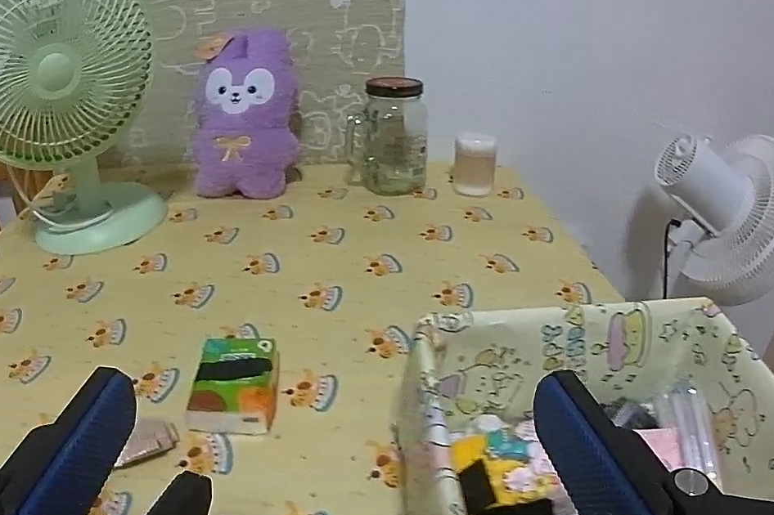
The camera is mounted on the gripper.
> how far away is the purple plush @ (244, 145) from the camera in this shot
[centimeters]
60.8 cm from the camera.
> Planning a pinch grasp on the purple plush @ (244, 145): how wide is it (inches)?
It's about 4.7 in across.
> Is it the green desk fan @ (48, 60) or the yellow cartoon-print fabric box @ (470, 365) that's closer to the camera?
It's the yellow cartoon-print fabric box.
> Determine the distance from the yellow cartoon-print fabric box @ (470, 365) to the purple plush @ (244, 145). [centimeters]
Estimated: 43.3 cm.
